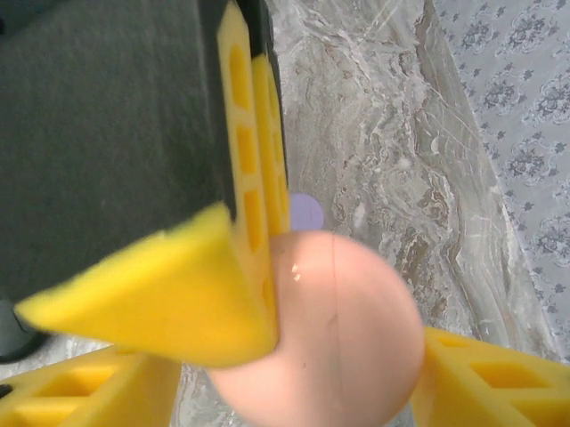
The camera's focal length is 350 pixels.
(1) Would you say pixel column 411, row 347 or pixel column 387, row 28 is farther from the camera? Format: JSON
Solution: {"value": "pixel column 387, row 28"}
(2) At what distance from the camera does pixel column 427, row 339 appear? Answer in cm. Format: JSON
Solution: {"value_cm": 8.1}
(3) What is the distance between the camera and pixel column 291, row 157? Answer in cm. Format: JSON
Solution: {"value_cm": 38.3}
